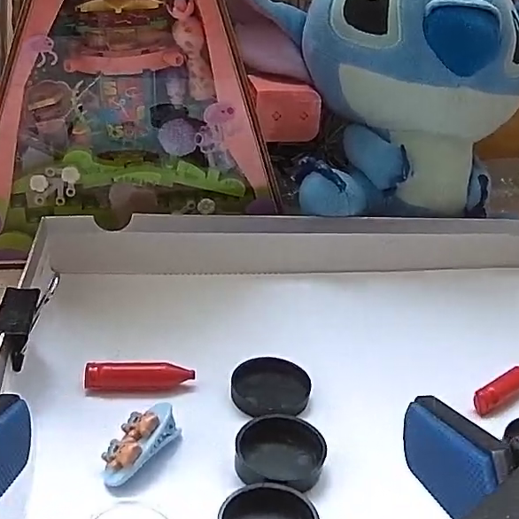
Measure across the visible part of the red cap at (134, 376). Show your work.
True size ~ 4.5 cm
Opposite edges: (84, 376), (194, 376)
Apparent size = 194 - 84 = 110 px
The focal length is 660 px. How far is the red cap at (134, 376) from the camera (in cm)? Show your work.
Depth = focal length * true size / apparent size = 660 * 4.5 / 110 = 27.0 cm
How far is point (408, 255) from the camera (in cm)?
36.4
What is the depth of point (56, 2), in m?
0.296
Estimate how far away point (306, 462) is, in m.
0.234
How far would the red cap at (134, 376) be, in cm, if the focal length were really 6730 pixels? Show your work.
Depth = focal length * true size / apparent size = 6730 * 4.5 / 110 = 275.3 cm
